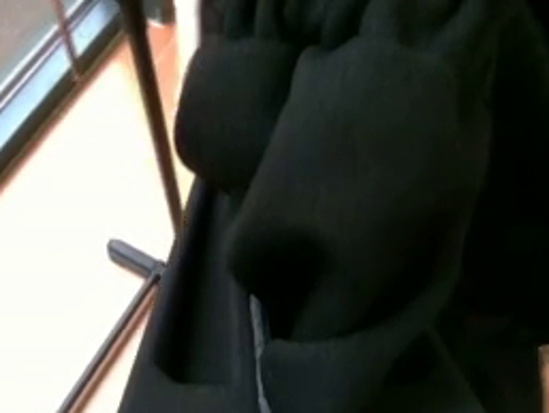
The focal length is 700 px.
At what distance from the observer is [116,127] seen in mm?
1477

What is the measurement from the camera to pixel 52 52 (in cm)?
147.4

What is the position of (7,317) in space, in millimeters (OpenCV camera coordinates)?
(-497, 207, 1264)

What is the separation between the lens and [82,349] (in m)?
1.260

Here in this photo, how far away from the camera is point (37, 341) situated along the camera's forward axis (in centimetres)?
125.3

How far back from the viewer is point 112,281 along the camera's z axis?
4.351 ft

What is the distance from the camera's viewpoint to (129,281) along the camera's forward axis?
1.331 metres

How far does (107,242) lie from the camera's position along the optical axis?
52.59 inches

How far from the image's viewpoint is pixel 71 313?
1.286m

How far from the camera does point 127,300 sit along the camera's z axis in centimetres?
131.4
